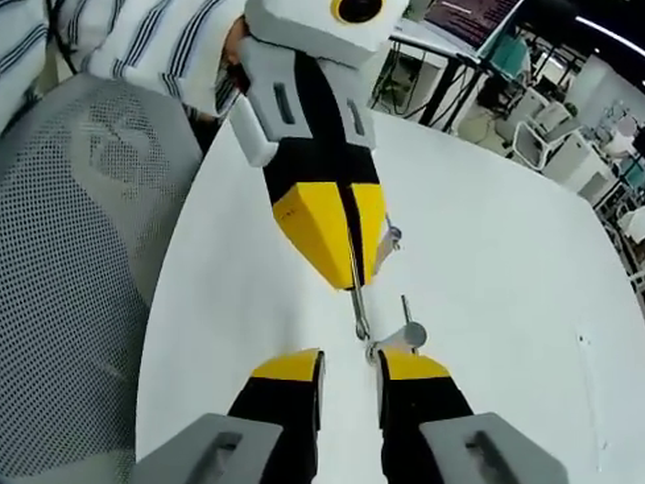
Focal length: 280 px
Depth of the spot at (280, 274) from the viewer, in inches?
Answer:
10.0 in
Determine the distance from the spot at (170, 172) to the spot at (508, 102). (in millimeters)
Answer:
4659 mm
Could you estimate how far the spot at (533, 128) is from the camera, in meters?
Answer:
1.675 m
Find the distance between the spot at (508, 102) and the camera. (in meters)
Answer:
3.182 m
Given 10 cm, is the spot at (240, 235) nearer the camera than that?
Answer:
no
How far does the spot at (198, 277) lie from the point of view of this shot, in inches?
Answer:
9.1 in
